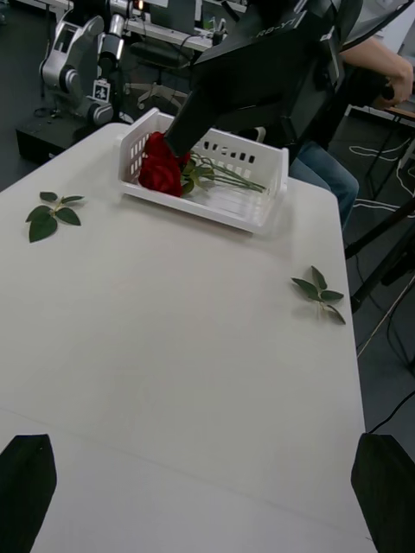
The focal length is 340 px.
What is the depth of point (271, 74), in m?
0.245
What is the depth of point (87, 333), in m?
0.483
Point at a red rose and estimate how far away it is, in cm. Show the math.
Location: (164, 175)
Edge pixels: (141, 168), (180, 178)
Size in the image = sqrt((180 - 141)^2 + (178 - 168)^2) = 40 px
Actual size ≈ 8.7 cm
Distance = focal length * actual size / size in the image = 340 * 8.7 / 40 = 73.9 cm
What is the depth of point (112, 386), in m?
0.434
